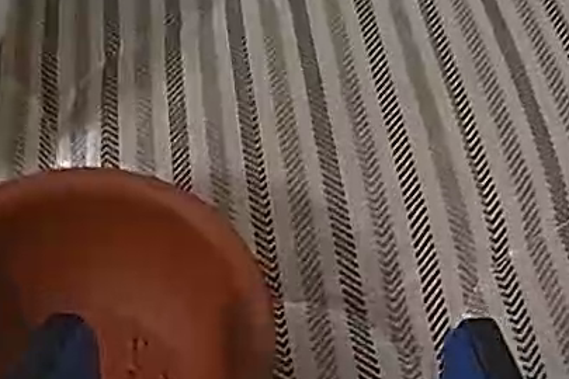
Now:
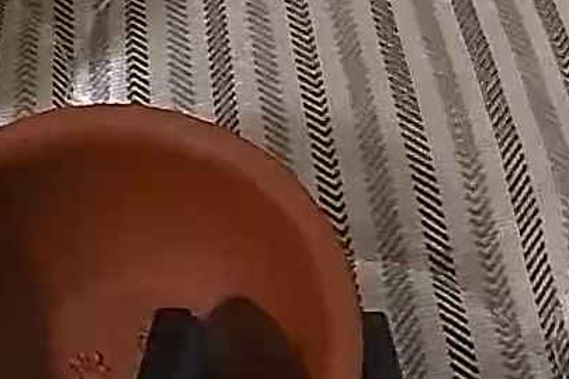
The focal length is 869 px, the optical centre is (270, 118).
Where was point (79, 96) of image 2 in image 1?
[60, 160]
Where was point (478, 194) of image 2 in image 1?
[388, 248]
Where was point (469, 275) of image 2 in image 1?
[378, 315]
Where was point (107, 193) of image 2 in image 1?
[81, 241]
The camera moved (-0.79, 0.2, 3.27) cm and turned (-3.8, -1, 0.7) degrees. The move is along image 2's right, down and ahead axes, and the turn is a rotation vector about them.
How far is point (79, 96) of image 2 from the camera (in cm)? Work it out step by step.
In image 1: (60, 160)
Lens distortion: small
With the camera's turn undone = (60, 160) rotated by (3.8, 1, -0.7) degrees = (76, 105)
Shift in y = 105 − 96 = 9 px, too small to triangulate
Estimated depth ≈ 16.6 cm
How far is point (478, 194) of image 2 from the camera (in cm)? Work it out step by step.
In image 1: (388, 248)
Lens distortion: small
With the camera's turn undone = (388, 248) rotated by (3.8, 1, -0.7) degrees = (404, 188)
Shift in x = 404 − 478 = -74 px
Pixels from centre = 404 − 270 = 134 px
Depth = (focal length × move right − pixels from centre × move ahead) ÷ shift = (869 × (-0.79) − 134 × 3.27) ÷ (-74) = (-686.51 − 438.18) ÷ (-74) = -1124.69 ÷ (-74) = 15.2 cm
